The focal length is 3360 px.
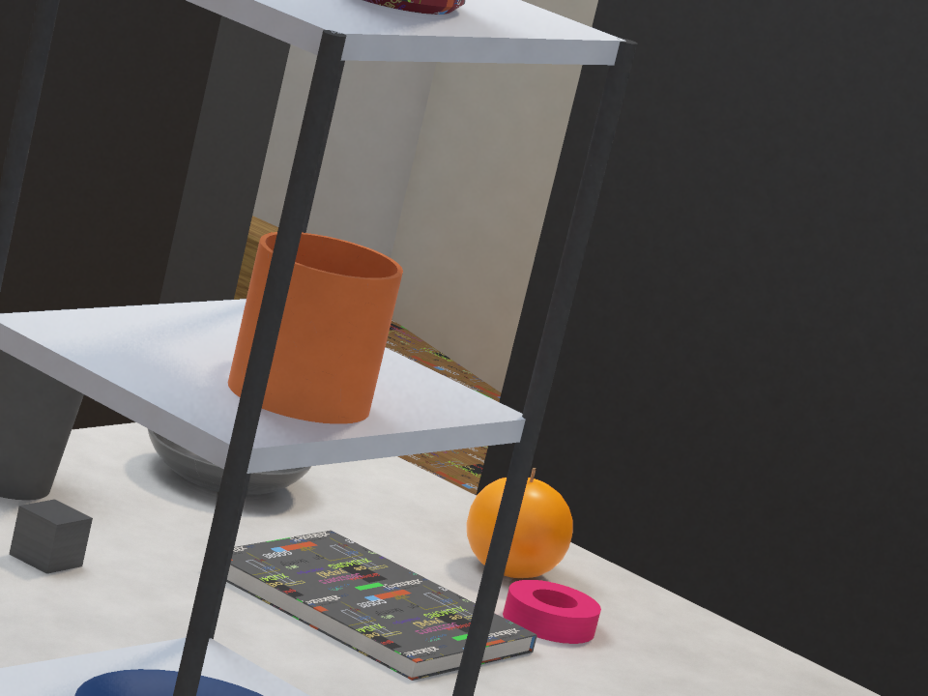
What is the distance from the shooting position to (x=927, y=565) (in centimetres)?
261.4

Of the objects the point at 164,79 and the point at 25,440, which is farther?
the point at 164,79

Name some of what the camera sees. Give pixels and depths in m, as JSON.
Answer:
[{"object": "cube", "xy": [50, 536], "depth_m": 2.160}]

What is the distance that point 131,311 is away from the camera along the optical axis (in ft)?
6.319

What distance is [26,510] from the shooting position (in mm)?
2171

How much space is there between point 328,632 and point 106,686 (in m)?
0.272

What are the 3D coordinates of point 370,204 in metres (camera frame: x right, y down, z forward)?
(-0.176, -0.271, 6.346)

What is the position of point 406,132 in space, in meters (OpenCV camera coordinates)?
(-0.108, -0.405, 6.332)

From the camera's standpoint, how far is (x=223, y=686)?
1.970 m

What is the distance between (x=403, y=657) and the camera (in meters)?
2.140

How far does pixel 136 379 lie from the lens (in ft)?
5.919

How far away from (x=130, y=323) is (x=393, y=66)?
4391 millimetres

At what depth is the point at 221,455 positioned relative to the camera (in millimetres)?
1738

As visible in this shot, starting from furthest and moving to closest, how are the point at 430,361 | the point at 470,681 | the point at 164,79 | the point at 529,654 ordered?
the point at 430,361 → the point at 164,79 → the point at 529,654 → the point at 470,681

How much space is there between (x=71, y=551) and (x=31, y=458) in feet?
0.393

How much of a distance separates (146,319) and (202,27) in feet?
6.824

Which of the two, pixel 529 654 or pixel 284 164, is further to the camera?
pixel 284 164

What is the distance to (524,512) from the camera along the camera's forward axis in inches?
91.92
